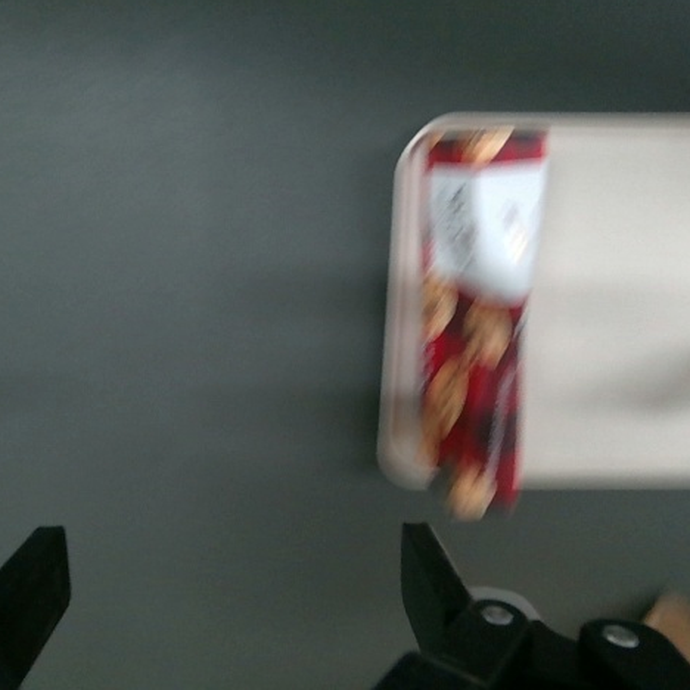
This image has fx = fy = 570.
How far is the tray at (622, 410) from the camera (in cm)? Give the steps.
Real span ≈ 28.3 cm
Edges: (559, 115), (559, 487)
Span in the image = 487 - 115 = 372 px
Distance = focal length * real span / span in the image = 570 * 28.3 / 372 = 43.4 cm
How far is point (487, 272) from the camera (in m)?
0.335
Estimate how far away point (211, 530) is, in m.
0.471
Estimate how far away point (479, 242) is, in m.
0.334
